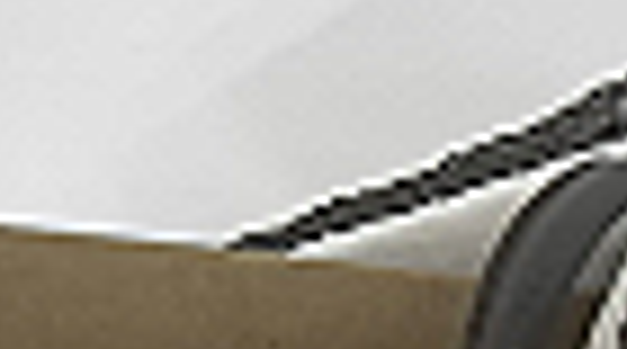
How do the spot at x=237, y=138 and the spot at x=85, y=201 compare, which is closer to the camera? -> the spot at x=237, y=138
How far away does the spot at x=147, y=58 sit from the point where this was shot? -> 497 millimeters
Find the depth of the spot at x=335, y=40. -> 402 millimeters
Check whether the distance from the camera to the spot at x=228, y=219 exceeds 300 millimeters. -> yes
I'm trying to tell which is farther from the camera, the spot at x=434, y=76 or the spot at x=264, y=183. -> the spot at x=264, y=183
